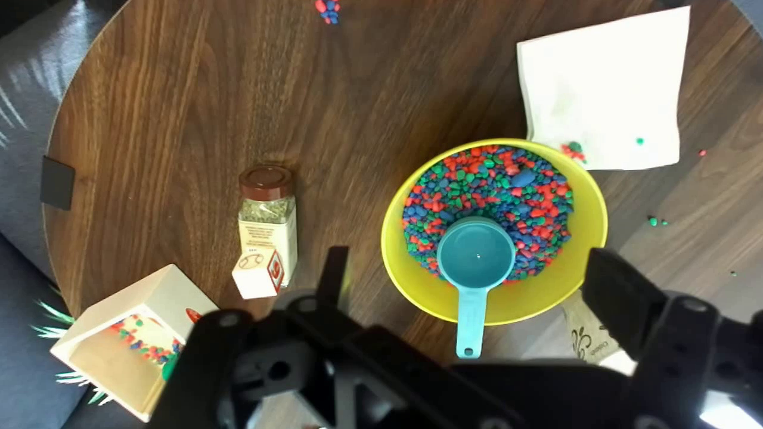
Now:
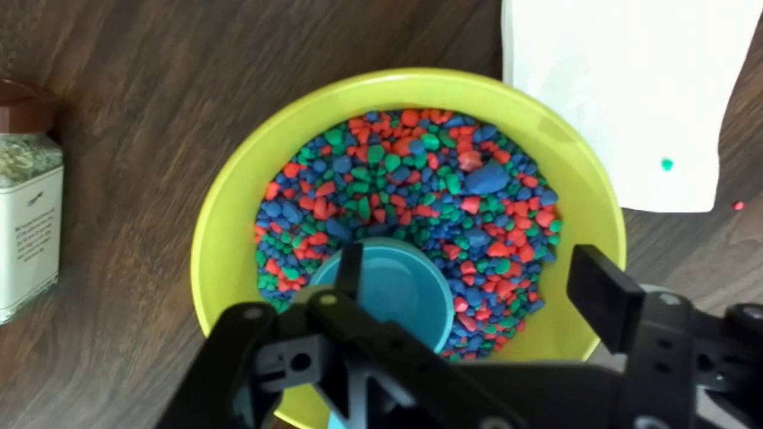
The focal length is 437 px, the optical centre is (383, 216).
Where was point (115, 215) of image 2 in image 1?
[321, 223]
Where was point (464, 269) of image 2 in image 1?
[519, 225]
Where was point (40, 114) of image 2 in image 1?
[290, 184]
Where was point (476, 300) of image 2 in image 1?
[529, 241]
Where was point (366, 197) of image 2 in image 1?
[459, 197]
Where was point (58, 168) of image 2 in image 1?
[294, 205]
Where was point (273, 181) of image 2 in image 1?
[408, 196]
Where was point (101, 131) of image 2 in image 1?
[310, 182]
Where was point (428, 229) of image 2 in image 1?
[495, 207]
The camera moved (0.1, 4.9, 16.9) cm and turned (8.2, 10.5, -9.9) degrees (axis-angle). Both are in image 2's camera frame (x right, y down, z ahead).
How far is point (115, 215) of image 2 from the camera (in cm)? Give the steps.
In image 1: (321, 223)
Lens distortion: small
Without the rotation = (321, 223) rotated by (-8.2, -10.5, 9.9) degrees = (229, 269)
Shift in x = 229 - 115 = 114 px
Pixels from centre = 229 - 383 = -154 px
Depth = (focal length · move right - pixels from centre · move ahead) / shift = (437 · 0.1 - (-154) · 16.9) / 114 = (43.7 - (-2602.6)) / 114 = 2646.3 / 114 = 23.2 cm
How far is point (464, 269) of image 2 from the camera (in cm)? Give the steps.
In image 1: (519, 225)
Lens distortion: small
Without the rotation = (519, 225) rotated by (-8.2, -10.5, 9.9) degrees = (428, 303)
Shift in x = 428 - 464 = -36 px
Pixels from centre = 428 - 383 = 45 px
Depth = (focal length · move right - pixels from centre · move ahead) / shift = (437 · 0.1 - 45 · 16.9) / (-36) = (43.7 - 760.5) / (-36) = -716.8 / (-36) = 19.9 cm
